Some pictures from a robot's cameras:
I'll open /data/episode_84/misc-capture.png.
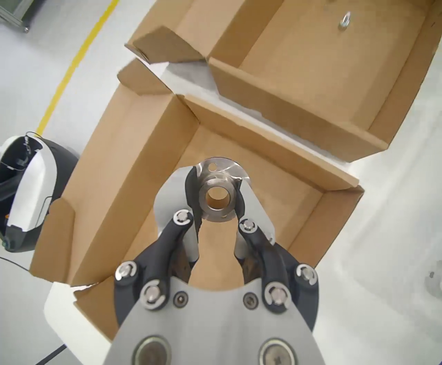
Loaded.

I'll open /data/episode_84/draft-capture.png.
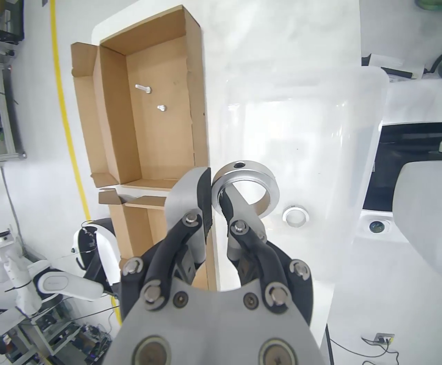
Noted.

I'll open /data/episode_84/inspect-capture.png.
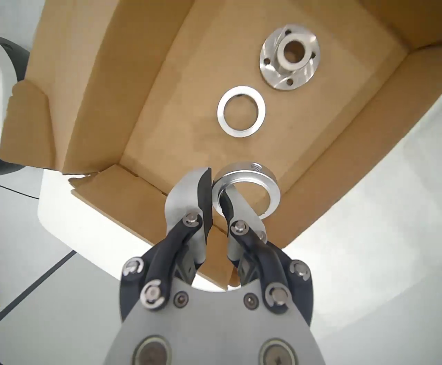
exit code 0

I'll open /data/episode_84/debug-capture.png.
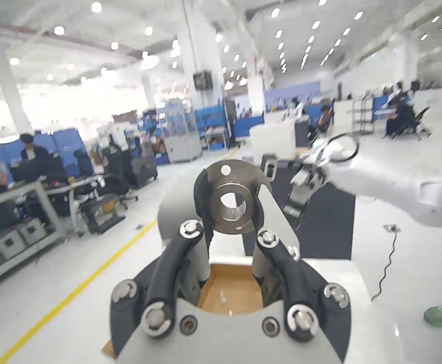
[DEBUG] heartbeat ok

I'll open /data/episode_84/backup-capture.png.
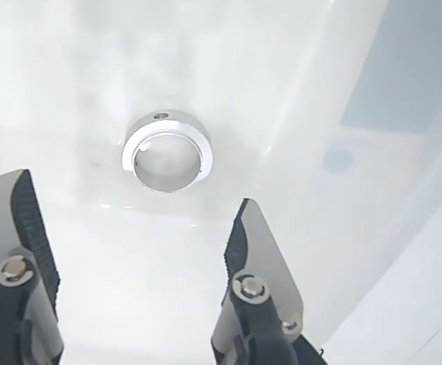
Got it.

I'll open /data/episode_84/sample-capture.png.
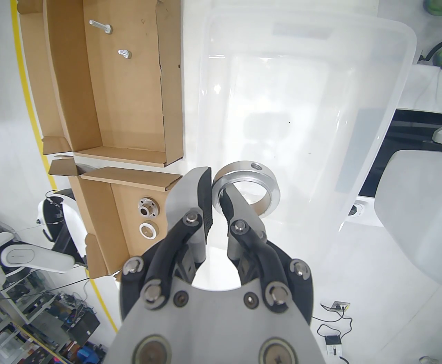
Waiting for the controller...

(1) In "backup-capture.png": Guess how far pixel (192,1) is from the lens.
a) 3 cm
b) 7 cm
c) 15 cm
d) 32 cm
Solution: c
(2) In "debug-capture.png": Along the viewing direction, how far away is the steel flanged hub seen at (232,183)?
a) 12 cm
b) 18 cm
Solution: a
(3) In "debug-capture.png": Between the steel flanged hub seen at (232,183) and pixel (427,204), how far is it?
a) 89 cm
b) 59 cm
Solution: b
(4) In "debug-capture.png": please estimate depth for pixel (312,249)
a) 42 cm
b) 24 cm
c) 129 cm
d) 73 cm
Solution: c
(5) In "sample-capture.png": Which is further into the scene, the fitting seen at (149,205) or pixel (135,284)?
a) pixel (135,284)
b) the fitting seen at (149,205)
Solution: b
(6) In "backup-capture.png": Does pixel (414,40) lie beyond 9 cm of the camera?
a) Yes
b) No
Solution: a
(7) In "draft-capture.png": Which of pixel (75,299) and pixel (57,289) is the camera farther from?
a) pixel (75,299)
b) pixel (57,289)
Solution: a
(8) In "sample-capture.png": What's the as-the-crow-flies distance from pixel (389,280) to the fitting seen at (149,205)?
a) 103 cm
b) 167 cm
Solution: b
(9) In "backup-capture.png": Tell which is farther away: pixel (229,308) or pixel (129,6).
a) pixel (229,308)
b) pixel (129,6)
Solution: b
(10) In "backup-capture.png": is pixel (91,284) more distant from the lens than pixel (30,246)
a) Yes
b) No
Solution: a
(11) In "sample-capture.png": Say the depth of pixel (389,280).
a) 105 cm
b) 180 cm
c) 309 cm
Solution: a
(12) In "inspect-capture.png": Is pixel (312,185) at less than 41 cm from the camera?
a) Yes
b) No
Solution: a
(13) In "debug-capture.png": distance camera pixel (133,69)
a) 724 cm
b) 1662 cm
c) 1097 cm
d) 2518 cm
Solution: a
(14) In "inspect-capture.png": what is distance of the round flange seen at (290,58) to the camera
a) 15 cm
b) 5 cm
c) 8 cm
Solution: a
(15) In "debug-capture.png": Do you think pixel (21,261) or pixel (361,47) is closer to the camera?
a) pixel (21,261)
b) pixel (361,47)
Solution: a
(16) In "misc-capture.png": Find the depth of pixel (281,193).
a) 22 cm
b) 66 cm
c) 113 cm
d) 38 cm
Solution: a
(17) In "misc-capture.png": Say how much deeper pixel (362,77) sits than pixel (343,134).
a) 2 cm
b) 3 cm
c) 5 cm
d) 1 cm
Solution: c
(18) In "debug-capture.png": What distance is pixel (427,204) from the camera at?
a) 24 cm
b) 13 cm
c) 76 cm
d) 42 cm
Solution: d
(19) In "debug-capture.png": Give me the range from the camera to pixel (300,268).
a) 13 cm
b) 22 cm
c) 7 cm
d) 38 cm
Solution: c
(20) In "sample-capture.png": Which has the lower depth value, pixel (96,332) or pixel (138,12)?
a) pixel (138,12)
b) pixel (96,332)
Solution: a
